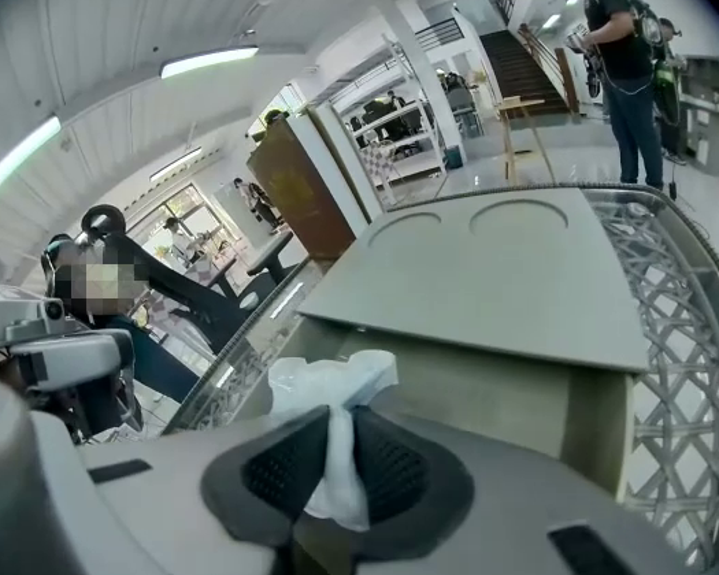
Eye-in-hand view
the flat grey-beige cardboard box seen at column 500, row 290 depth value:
11 cm
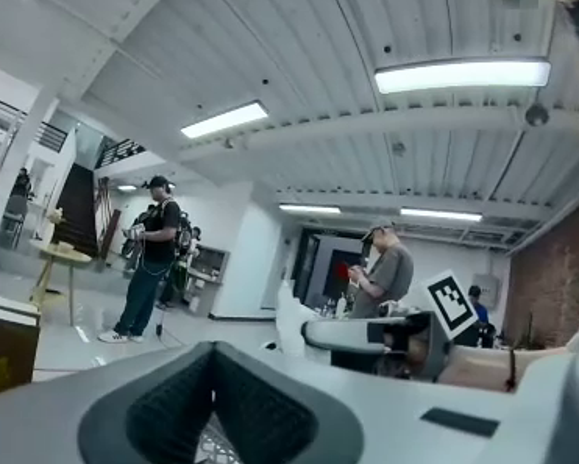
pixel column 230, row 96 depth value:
237 cm
